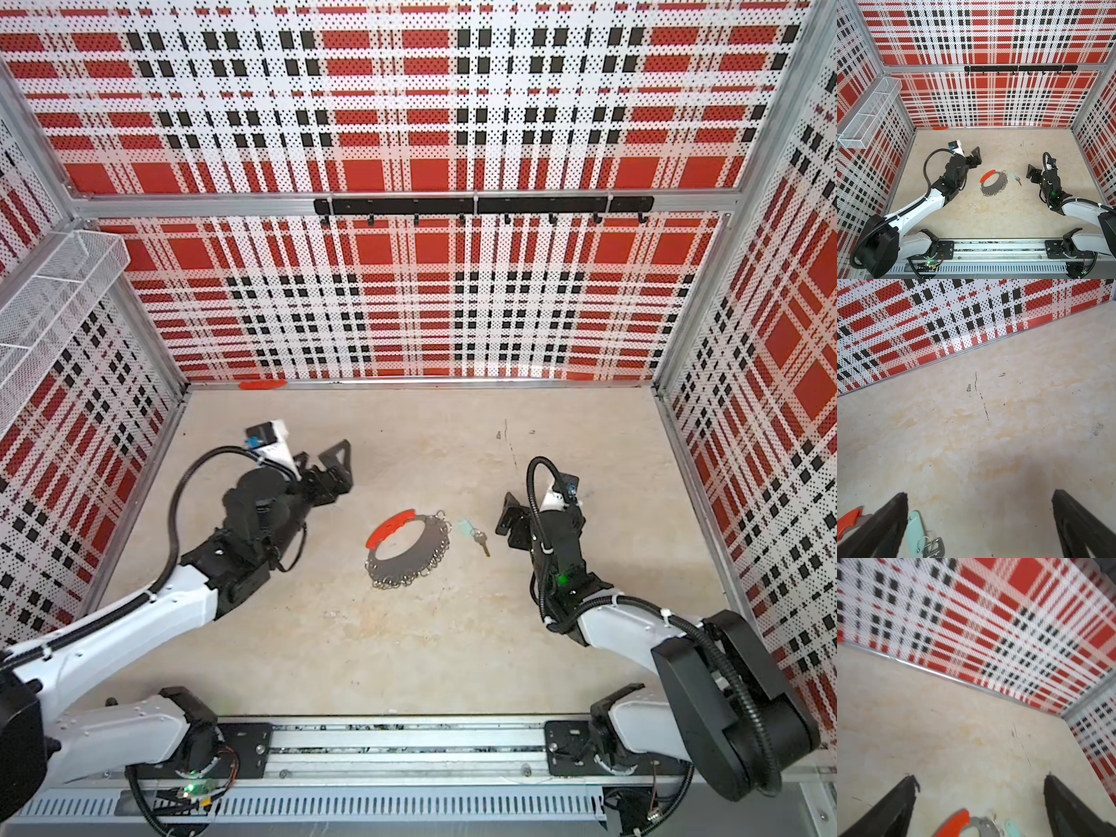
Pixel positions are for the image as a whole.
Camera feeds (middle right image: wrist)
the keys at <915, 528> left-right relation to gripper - Left.
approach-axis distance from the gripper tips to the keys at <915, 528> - 5.7 cm.
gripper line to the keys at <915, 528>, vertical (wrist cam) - Down by 12.3 cm.
